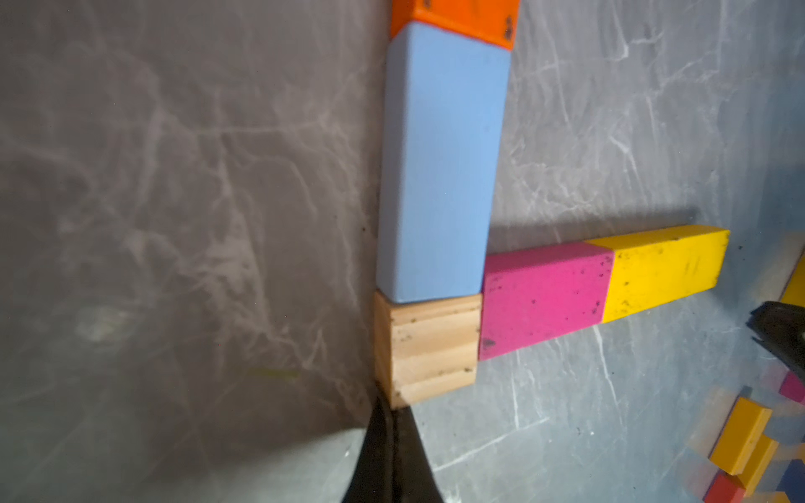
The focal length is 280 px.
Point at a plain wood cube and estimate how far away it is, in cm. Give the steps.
Pixel: (426, 334)
Edges: (424, 400), (428, 301)
Span in the image = √((428 - 424)² + (400 - 301)²) = 99 px
Physical span ≈ 3.0 cm
Distance = focal length · physical span / span in the image = 280 · 3.0 / 99 = 8.5 cm
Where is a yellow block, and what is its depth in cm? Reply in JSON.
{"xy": [666, 266], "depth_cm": 12.2}
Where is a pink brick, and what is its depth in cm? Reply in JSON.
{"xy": [546, 287], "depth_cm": 9.5}
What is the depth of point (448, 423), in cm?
11.2
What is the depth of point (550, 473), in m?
0.150
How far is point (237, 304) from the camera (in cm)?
7.2
